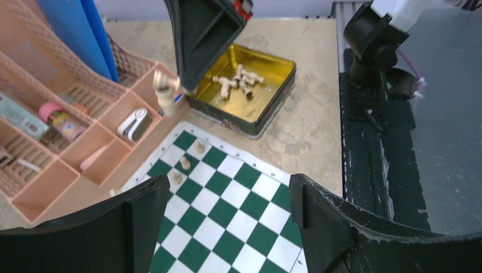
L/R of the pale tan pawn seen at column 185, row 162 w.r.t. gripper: left
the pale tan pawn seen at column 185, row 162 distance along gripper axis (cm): 17.7
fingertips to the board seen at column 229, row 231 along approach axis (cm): 6.5
